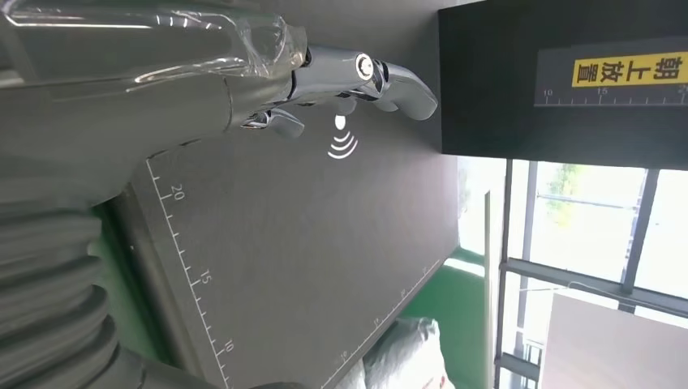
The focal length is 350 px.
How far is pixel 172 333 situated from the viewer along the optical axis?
0.18 m

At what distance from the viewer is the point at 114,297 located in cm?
16.9
